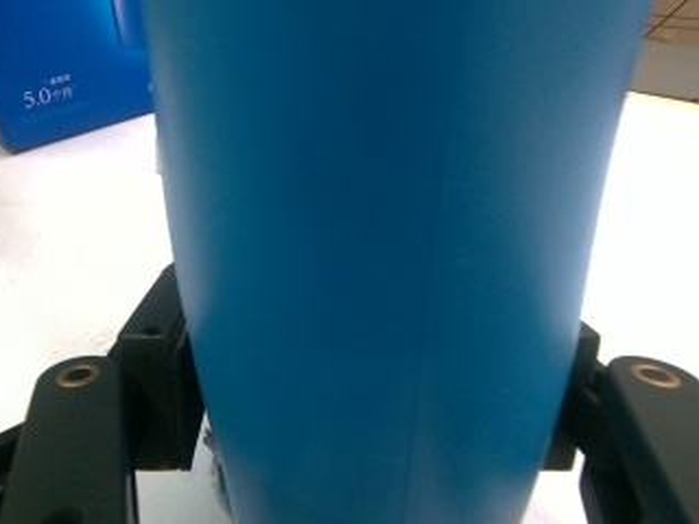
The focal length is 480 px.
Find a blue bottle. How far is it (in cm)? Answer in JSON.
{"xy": [396, 219], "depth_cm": 4.5}
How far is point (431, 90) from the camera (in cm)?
3.9
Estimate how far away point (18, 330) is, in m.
0.213
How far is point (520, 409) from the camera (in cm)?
6.1
